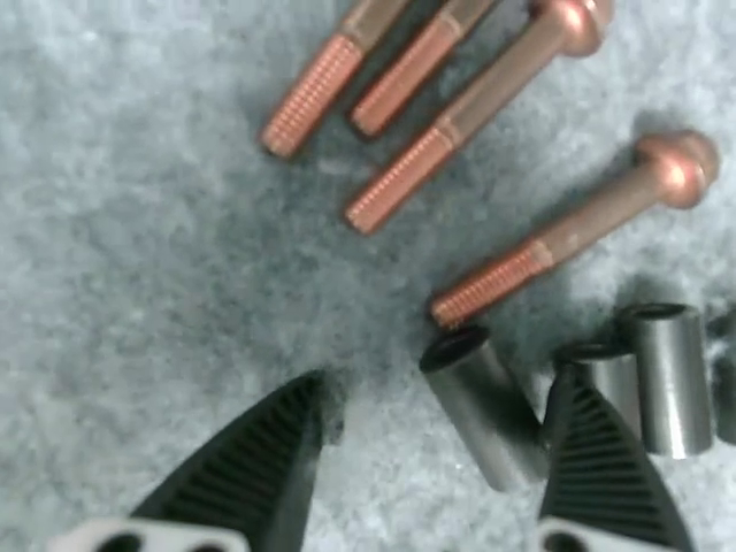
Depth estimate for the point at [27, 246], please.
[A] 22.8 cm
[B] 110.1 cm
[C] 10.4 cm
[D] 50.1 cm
C
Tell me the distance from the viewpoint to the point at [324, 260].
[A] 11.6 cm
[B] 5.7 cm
A
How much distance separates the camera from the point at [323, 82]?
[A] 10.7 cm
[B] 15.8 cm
A
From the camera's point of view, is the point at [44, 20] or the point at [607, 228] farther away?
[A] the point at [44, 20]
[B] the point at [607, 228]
B
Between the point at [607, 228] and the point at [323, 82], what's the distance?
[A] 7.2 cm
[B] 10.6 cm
A
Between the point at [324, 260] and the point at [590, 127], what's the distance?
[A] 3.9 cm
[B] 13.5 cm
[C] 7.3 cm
C
